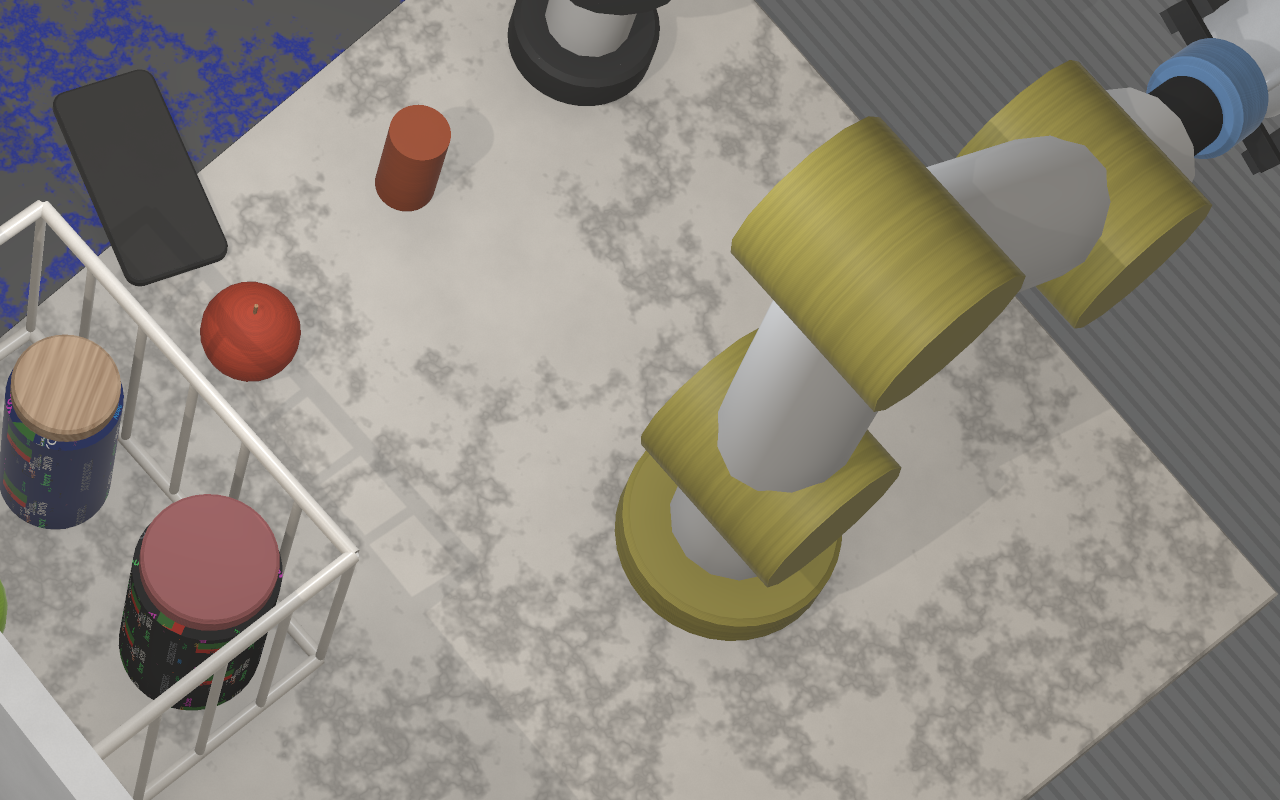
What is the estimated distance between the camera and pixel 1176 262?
3.49 meters

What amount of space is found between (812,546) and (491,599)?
220 mm

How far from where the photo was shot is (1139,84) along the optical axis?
355.7 cm

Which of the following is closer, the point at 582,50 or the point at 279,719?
the point at 279,719

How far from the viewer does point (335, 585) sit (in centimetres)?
231.7

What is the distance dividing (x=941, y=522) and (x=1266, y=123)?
4.168ft

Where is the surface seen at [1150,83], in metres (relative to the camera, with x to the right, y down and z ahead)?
(0.317, -0.197, 2.312)

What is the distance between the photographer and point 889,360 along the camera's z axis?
194.8cm

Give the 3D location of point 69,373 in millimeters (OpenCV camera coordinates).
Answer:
(-333, -15, 2173)

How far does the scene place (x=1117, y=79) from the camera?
3.55 metres

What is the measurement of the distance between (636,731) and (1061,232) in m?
0.44

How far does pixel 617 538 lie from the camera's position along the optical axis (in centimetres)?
235.5

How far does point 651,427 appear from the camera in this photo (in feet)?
7.33

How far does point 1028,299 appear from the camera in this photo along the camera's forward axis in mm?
3441

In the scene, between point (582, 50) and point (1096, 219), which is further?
point (582, 50)

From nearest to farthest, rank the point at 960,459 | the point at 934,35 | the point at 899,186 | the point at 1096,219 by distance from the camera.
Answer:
the point at 899,186 < the point at 1096,219 < the point at 960,459 < the point at 934,35

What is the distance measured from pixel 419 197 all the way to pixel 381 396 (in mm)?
137
